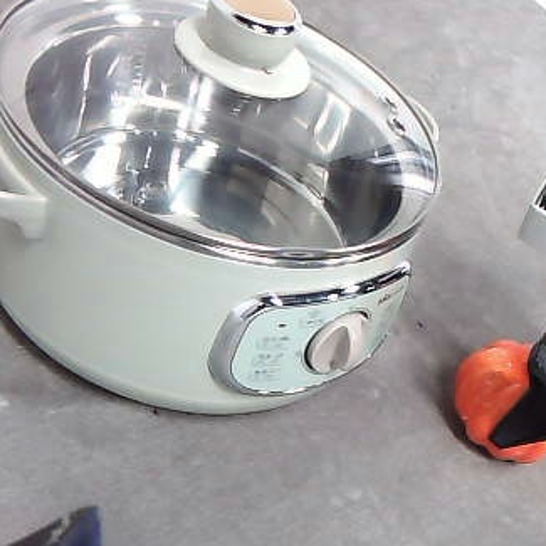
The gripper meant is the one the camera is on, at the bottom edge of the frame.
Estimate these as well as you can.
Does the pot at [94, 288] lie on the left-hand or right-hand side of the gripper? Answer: Left
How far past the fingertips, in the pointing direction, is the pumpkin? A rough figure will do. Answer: 33 centimeters
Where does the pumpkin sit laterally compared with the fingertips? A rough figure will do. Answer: Right: 8 centimeters
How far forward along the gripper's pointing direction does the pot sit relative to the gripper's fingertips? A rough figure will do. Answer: 24 centimeters
